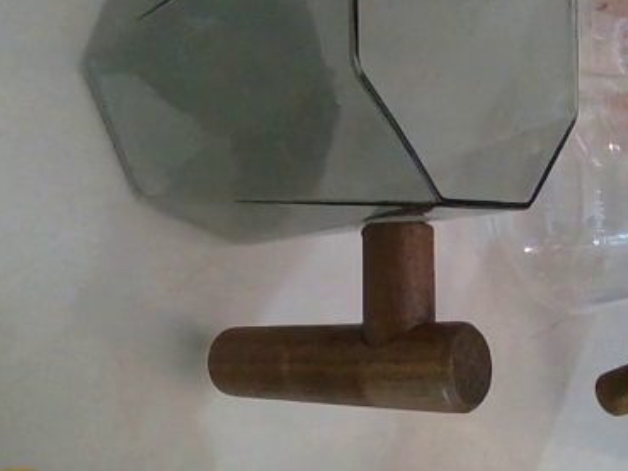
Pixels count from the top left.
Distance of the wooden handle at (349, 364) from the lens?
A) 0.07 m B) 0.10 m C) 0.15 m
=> C)
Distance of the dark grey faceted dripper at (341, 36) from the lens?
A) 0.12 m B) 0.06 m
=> A)
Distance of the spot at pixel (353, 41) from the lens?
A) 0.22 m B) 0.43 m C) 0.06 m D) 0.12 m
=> D)
